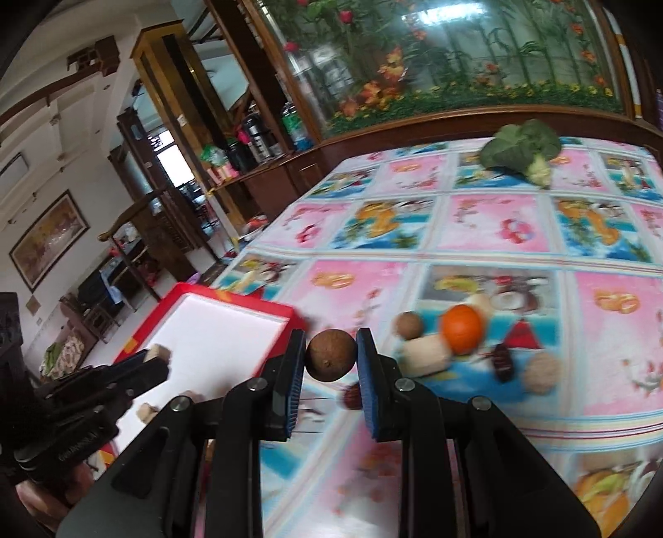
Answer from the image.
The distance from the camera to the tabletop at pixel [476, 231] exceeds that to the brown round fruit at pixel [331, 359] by 0.133 m.
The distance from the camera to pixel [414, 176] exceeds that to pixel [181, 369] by 0.170 m.
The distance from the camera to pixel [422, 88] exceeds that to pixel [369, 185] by 0.484 m.
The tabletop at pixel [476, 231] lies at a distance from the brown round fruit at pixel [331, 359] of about 0.222 m.
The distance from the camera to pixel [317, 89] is 1.176 m.
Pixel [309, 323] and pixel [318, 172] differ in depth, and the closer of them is pixel [309, 323].
